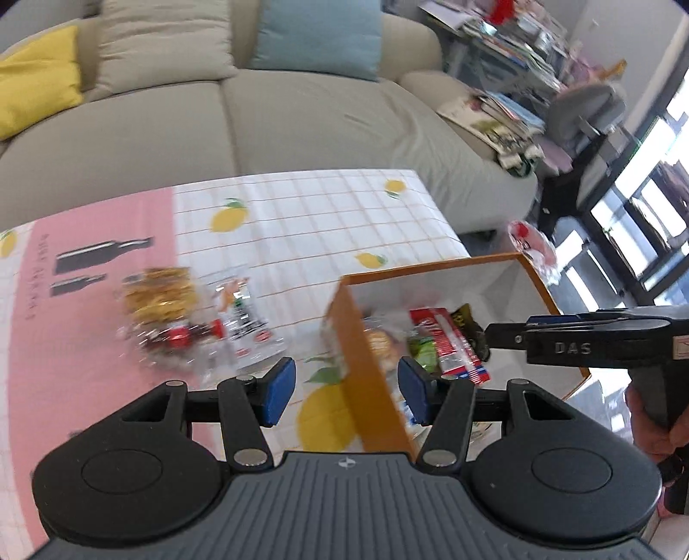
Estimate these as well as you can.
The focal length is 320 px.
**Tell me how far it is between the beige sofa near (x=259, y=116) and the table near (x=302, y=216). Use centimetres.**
34.8 cm.

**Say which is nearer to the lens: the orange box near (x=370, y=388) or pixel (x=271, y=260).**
The orange box near (x=370, y=388).

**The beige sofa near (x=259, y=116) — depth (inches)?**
25.8 in.

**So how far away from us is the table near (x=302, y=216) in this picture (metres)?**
0.507 m.

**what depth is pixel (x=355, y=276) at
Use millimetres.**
314 mm.

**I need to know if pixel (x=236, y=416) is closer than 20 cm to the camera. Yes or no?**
Yes.

